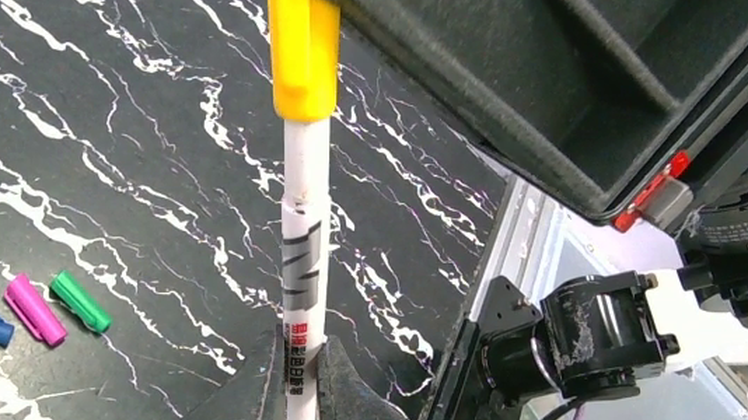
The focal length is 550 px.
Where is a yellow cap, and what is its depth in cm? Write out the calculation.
Position in the image: (304, 23)
Edges: (269, 32), (339, 27)
Span in the image = √((339 − 269)² + (32 − 27)²) = 70 px
True span ≈ 1.1 cm
Distance from the camera = focal length × true span ÷ span in the image = 550 × 1.1 ÷ 70 = 8.6 cm
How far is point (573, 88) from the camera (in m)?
0.110
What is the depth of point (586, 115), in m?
0.115
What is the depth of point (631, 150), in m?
0.111
